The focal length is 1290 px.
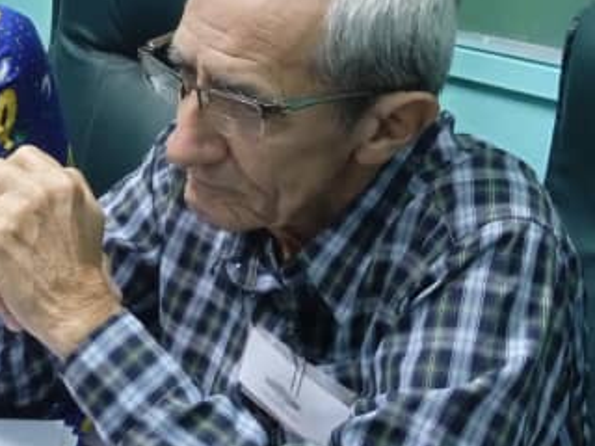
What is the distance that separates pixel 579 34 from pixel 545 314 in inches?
13.8

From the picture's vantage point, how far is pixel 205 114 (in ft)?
3.28

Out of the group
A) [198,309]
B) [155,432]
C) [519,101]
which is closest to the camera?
[155,432]

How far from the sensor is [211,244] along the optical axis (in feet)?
3.76

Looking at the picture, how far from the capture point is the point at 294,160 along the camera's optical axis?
1.00 meters

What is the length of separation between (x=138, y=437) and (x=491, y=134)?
4.13 ft

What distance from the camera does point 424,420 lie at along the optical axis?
0.91 m

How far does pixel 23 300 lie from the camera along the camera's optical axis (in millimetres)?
973

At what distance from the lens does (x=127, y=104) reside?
5.79 feet

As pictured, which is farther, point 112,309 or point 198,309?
point 198,309

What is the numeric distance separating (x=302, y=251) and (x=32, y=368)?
0.89ft

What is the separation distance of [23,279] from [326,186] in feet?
0.82

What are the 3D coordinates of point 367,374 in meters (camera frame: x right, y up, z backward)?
(0.05, -0.12, -1.04)

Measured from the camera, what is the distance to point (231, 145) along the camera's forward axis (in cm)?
101

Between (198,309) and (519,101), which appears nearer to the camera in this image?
(198,309)

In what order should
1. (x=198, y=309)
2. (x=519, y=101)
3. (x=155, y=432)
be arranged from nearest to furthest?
1. (x=155, y=432)
2. (x=198, y=309)
3. (x=519, y=101)

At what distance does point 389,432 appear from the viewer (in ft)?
3.01

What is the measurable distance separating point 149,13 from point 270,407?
0.76 metres

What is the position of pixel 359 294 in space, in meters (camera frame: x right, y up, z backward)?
(0.05, -0.06, -1.03)

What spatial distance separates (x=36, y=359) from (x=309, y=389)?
25 centimetres

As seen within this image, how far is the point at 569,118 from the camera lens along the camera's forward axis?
3.96 feet

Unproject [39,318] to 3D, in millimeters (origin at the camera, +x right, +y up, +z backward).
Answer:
(-194, -73, -965)
